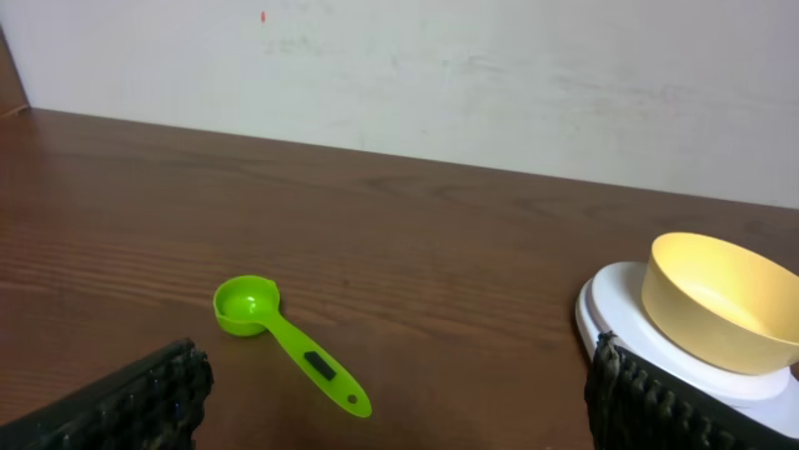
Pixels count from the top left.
1. Which direction of camera yaw, right or left, would take the white scale at (609, 310) farther from the middle of the image?
Left
2. Measured horizontally, which side edge of the photo is a shorter distance from the white scale at (609, 310): left or right?
Right
